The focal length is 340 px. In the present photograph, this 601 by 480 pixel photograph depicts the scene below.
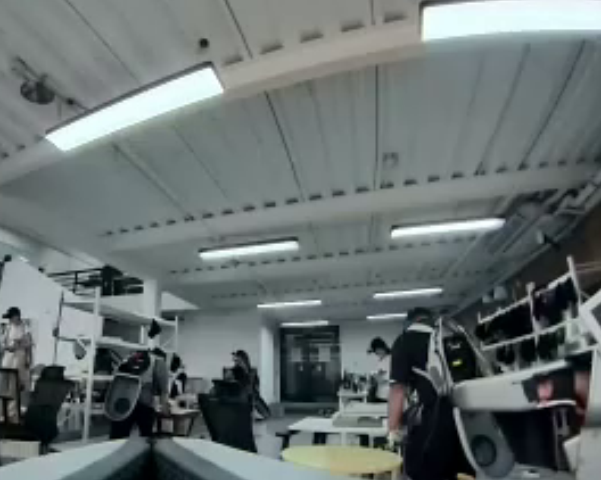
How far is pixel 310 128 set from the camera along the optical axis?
2.777m

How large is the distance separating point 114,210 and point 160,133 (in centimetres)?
148.2

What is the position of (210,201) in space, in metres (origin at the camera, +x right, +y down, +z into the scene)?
(-0.927, -0.425, 3.609)

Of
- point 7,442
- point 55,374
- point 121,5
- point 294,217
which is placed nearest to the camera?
point 121,5

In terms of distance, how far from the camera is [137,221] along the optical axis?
12.534 ft

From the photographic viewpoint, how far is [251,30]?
1860 millimetres

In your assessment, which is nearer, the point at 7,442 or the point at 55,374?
the point at 7,442

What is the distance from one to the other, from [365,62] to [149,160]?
187.9 centimetres

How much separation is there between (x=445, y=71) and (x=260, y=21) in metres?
1.314

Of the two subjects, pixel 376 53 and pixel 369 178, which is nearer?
pixel 376 53

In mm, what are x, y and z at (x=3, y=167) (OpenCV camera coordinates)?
(-2480, -730, 2203)

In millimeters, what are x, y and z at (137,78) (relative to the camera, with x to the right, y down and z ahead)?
(-962, -1085, 1961)

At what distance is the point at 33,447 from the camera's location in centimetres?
184.4

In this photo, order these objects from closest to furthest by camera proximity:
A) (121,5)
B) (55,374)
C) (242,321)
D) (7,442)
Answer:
1. (121,5)
2. (7,442)
3. (55,374)
4. (242,321)

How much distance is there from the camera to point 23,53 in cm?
149.5

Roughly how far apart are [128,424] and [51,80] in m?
2.997

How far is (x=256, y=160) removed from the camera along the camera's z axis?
10.027 ft

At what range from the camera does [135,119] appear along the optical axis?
1.804m

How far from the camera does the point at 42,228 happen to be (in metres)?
3.052

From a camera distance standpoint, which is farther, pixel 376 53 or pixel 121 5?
pixel 376 53

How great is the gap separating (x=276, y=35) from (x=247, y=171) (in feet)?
4.743

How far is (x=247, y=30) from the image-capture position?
1.857m

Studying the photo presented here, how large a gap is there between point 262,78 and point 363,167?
1.651 meters
